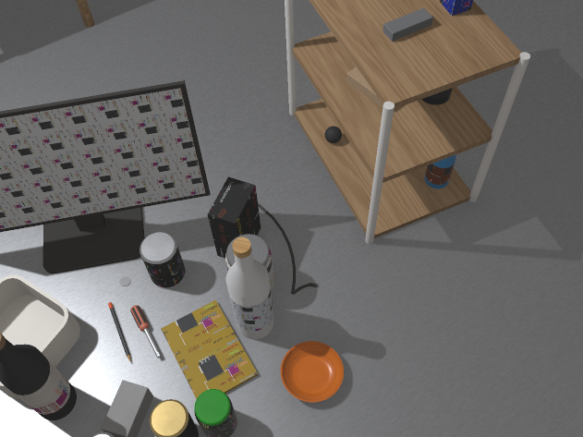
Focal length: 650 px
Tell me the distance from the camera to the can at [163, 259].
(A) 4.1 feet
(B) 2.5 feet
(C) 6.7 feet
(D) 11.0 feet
(A)
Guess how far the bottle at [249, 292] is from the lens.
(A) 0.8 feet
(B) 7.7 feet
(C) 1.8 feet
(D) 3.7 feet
(D)
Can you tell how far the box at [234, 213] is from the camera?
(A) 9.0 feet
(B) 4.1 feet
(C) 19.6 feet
(B)
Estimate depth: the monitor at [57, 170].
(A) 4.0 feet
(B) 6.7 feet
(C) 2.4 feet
(A)
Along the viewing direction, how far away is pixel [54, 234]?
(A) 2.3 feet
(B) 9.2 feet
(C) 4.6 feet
(C)
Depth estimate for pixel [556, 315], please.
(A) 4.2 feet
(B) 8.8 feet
(A)
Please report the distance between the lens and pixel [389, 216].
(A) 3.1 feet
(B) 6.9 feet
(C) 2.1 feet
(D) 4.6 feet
(D)
